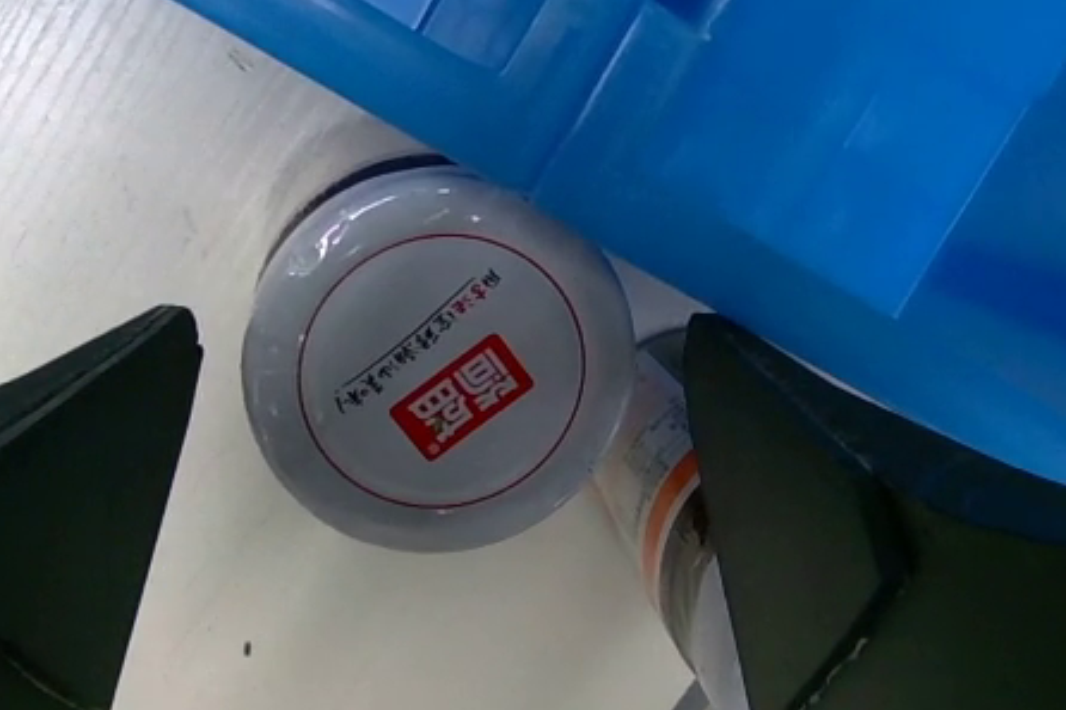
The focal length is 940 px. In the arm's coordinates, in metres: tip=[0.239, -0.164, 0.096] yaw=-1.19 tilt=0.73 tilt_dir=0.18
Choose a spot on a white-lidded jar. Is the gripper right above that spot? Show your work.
White-lidded jar: pixel (443, 352)
Where the gripper would land: (436, 334)
Gap right in the picture: about 0.000 m
Gap up in the picture: about -0.001 m
Picture right, in the arm's axes = (cos(yaw), sin(yaw)) = (cos(-1.19), sin(-1.19)) = (0.372, -0.928)
Picture up, in the arm's axes = (-sin(yaw), cos(yaw)) = (0.928, 0.372)
Move = gap right * picture right + gap up * picture up = 0.000 * (0.372, -0.928) + (-0.001) * (0.928, 0.372) = (-0.001, 0.000) m
Target = tip + move = (0.239, -0.164) + (-0.001, 0.000) = (0.238, -0.164) m
Length of the move = sqrt((-0.001)^2 + 0.000^2) = 0.001 m
Lined up (within 0.02 m)? 0.001 < 0.02, so yes
